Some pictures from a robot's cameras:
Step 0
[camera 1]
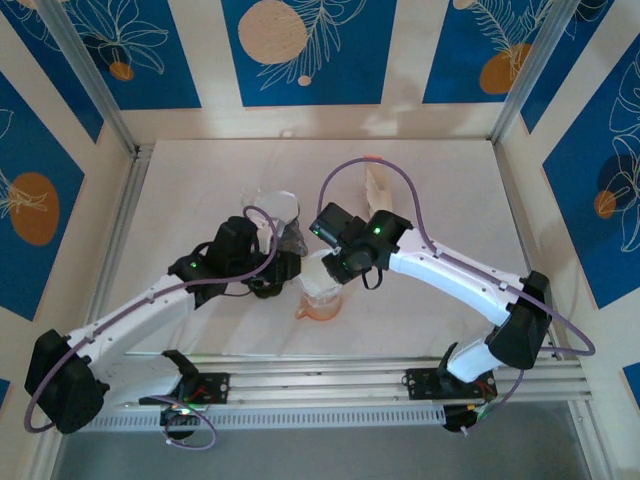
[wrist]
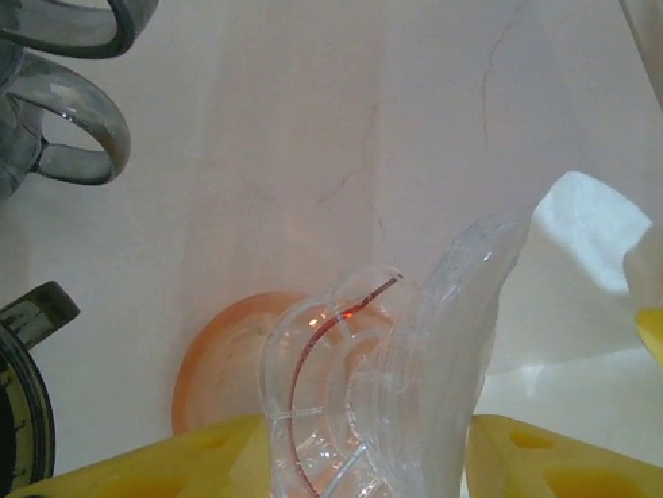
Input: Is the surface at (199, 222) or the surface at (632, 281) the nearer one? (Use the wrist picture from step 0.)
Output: surface at (632, 281)
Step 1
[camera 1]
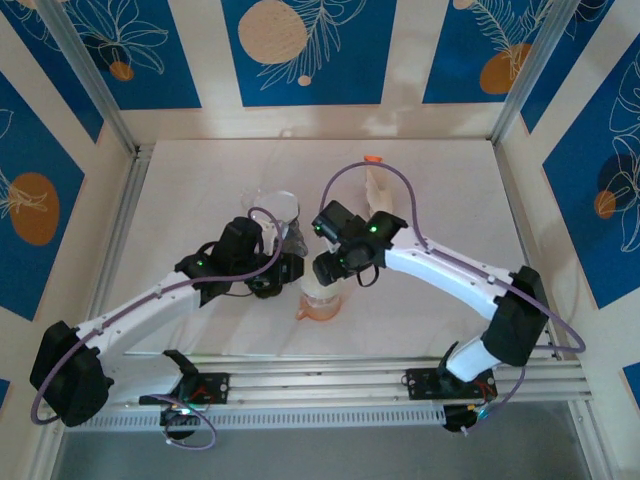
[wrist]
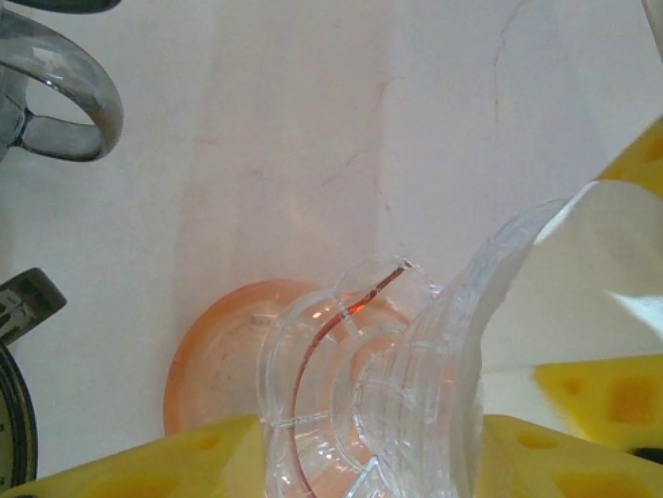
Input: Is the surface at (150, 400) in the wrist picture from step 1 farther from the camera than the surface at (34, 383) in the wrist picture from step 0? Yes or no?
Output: yes
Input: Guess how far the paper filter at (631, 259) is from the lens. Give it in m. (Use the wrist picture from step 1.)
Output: 0.127
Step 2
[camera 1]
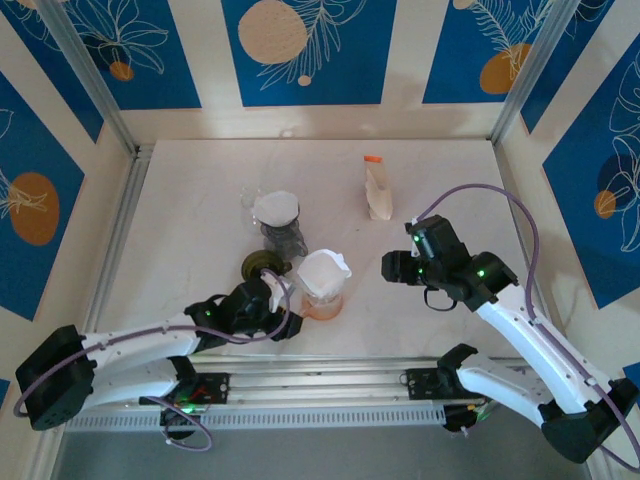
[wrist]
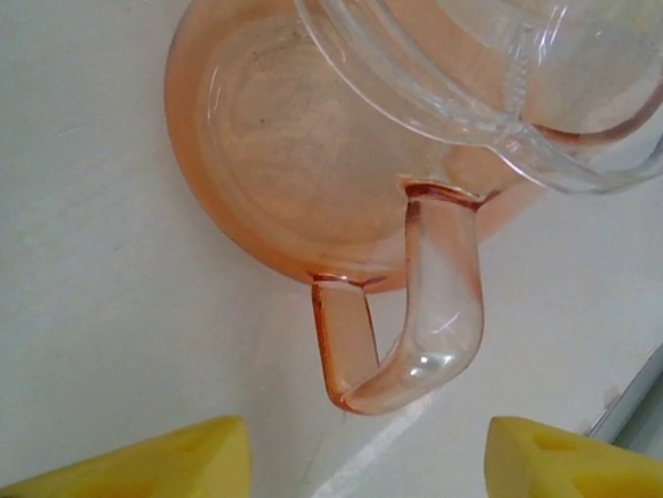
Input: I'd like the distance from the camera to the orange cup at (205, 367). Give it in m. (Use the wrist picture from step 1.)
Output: 0.232
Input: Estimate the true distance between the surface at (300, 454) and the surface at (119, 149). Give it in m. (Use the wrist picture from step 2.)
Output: 0.094
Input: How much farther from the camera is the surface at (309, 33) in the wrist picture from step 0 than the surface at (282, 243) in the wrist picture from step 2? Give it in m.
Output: 0.188
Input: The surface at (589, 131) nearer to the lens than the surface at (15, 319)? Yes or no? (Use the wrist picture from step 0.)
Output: no
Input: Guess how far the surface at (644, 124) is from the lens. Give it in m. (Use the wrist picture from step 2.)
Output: 0.221
